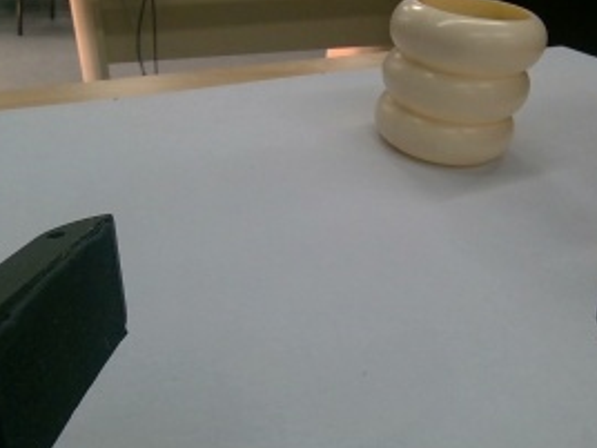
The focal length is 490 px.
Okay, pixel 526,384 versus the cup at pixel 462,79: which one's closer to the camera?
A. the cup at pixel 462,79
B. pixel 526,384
B
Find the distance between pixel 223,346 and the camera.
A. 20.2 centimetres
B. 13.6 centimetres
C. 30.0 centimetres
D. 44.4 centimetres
A
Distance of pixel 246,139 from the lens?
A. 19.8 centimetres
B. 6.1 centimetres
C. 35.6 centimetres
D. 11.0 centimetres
C
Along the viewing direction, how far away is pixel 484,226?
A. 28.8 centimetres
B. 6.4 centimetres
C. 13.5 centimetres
A
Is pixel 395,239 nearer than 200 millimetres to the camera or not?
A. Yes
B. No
B
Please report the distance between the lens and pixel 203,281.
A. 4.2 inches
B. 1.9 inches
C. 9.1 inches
C
